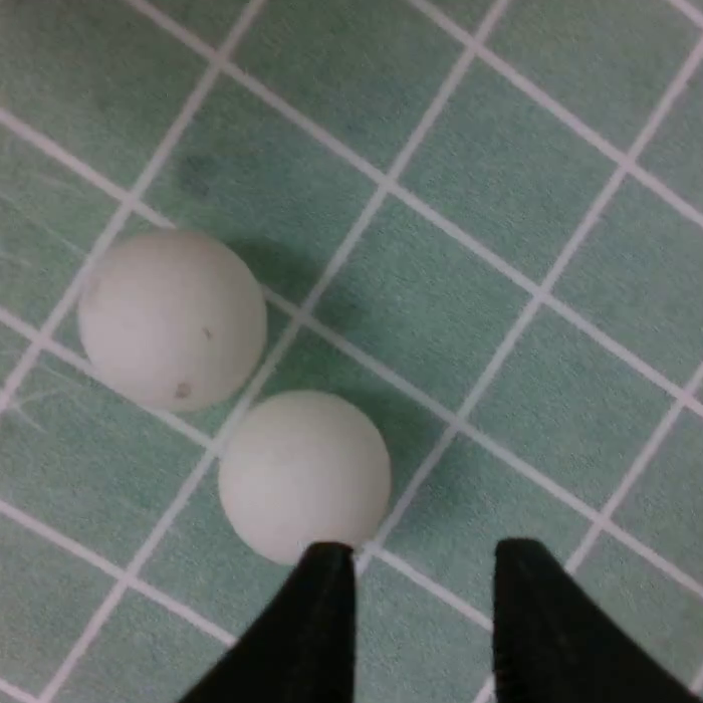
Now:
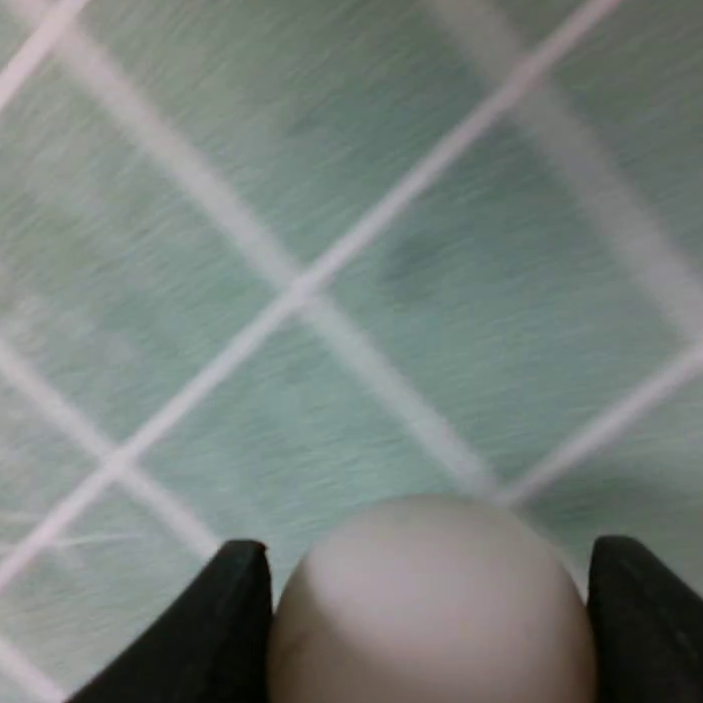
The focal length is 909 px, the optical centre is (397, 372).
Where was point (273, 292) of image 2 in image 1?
[118, 200]
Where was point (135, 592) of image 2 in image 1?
[69, 428]
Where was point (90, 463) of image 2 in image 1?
[23, 343]
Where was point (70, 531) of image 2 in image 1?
[19, 395]
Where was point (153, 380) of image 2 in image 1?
[53, 274]
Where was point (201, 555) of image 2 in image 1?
[109, 390]
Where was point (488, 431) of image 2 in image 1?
[270, 261]
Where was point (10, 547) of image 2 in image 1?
out of view
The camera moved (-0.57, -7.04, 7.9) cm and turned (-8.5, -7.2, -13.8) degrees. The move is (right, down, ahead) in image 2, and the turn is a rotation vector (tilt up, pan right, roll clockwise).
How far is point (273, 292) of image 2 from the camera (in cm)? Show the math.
Match in image 1: (118, 200)
Lens distortion: small
With the camera's turn undone = (118, 200) rotated by (8.5, 7.2, 13.8) degrees = (294, 13)
Shift in y = 13 − 292 = -279 px
Pixels from centre = 13 − 372 = -359 px
Depth = (focal length × move down − pixels from centre × move ahead) ÷ shift = (909 × (-7.04) − (-359) × 7.9) ÷ (-279) = (-6399.36 − (-2836.1)) ÷ (-279) = -3563.26 ÷ (-279) = 12.8 cm
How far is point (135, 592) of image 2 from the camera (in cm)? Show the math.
Match in image 1: (69, 428)
Lens distortion: small
With the camera's turn undone = (69, 428) rotated by (8.5, 7.2, 13.8) degrees = (202, 230)
Shift in y = 230 − 592 = -362 px
Pixels from centre = 230 − 372 = -142 px
Depth = (focal length × move down − pixels from centre × move ahead) ÷ shift = (909 × (-7.04) − (-142) × 7.9) ÷ (-362) = (-6399.36 − (-1121.8)) ÷ (-362) = -5277.56 ÷ (-362) = 14.6 cm
